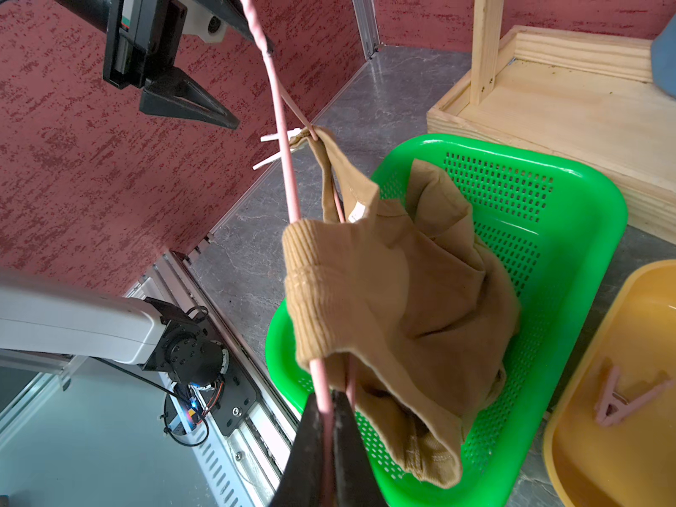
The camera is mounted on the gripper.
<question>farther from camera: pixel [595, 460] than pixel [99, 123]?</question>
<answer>No.</answer>
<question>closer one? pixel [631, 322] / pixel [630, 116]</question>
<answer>pixel [631, 322]</answer>
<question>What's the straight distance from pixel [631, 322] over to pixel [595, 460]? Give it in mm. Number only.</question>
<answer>139</answer>
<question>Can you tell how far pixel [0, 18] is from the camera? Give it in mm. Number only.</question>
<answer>338</answer>
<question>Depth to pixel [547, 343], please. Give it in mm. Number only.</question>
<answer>262</answer>
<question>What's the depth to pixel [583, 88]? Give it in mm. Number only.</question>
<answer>477</answer>
